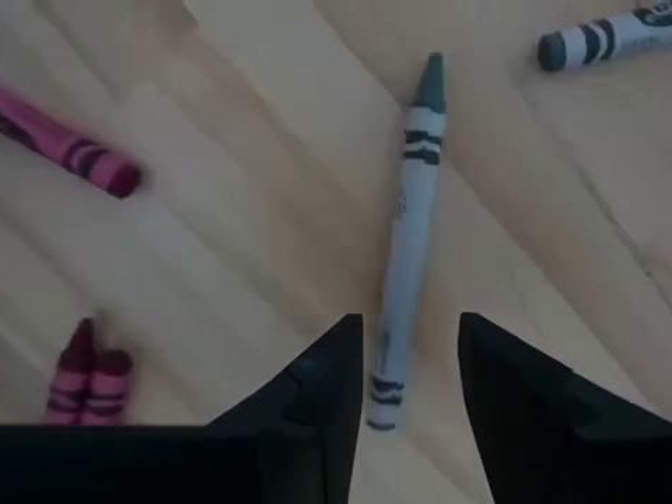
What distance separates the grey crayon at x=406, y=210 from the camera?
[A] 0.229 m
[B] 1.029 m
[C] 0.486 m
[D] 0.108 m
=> [D] 0.108 m
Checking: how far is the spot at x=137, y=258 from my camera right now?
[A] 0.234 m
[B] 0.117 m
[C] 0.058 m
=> [B] 0.117 m
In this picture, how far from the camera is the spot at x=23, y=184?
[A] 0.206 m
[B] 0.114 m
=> [B] 0.114 m
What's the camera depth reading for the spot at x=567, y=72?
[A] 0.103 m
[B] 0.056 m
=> [A] 0.103 m
